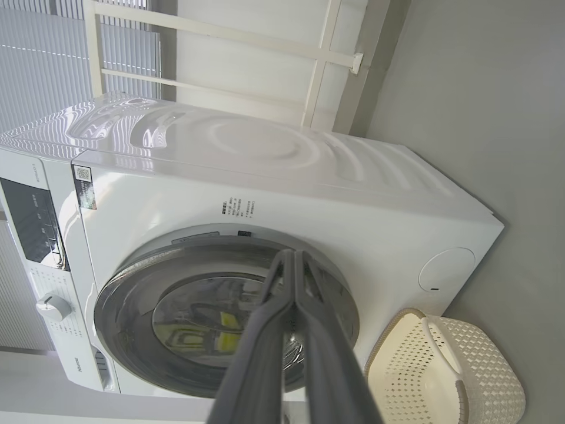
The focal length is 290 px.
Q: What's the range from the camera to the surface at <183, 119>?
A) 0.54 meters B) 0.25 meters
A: A) 0.54 meters
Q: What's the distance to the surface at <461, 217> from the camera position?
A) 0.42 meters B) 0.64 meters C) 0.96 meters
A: A) 0.42 meters
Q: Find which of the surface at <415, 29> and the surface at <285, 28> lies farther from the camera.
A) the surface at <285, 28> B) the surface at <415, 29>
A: A) the surface at <285, 28>
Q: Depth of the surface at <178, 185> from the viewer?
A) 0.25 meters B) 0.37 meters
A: B) 0.37 meters
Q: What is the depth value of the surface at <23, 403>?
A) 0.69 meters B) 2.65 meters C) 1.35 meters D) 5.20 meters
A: C) 1.35 meters
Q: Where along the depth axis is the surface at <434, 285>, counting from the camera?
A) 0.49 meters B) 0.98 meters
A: A) 0.49 meters
